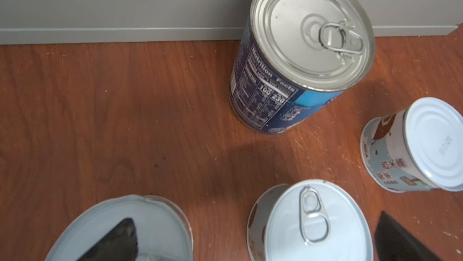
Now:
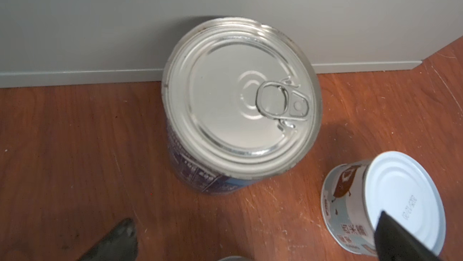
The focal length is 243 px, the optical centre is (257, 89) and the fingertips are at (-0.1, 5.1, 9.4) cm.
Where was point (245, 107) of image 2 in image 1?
[312, 41]
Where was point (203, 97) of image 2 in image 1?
[279, 31]
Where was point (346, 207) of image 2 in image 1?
[387, 145]
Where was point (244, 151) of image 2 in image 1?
[314, 73]
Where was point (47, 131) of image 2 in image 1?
[134, 77]
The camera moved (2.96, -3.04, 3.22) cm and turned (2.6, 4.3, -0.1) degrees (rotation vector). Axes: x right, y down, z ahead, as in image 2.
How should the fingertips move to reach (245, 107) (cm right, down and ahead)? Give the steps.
Same point in image 1: (312, 41)
Lens distortion: small, but non-square pixels can throw off triangulation
Estimated depth ≈ 12.8 cm
Right of the camera = (x - centre x) · depth / focal length = (245 - 257) · 12.8 / 243 = -0.6 cm
Down from the camera = (y - centre y) · depth / focal length = (107 - 89) · 12.8 / 243 = 0.9 cm
From the fingertips = (right, down, depth) - fingertips = (-0.6, 0.9, 12.8) - (-0.1, 5.1, 9.4) = (-0.5, -4.2, 3.4) cm
Between the fingers? no
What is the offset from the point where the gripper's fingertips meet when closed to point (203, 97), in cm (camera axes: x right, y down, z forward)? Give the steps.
Same point in image 1: (279, 31)
Lens distortion: small
With the camera's turn undone = (279, 31) rotated by (-2.6, -4.3, 0.1) degrees = (261, 43)
Shift in x = 261 - 203 = 58 px
Pixels from centre = 261 - 257 = 4 px
Depth = (focal length · move right - pixels from centre · move ahead) / shift = (243 · 2.96 - 4 · 3.22) / 58 = (719.28 - 12.88) / 58 = 706.4 / 58 = 12.2 cm
Right of the camera = (x - centre x) · depth / focal length = (203 - 257) · 12.2 / 243 = -2.7 cm
Down from the camera = (y - centre y) · depth / focal length = (97 - 89) · 12.2 / 243 = 0.4 cm
From the fingertips = (right, down, depth) - fingertips = (-2.7, 0.4, 12.2) - (-0.1, 5.1, 9.4) = (-2.6, -4.7, 2.8) cm
Between the fingers? no
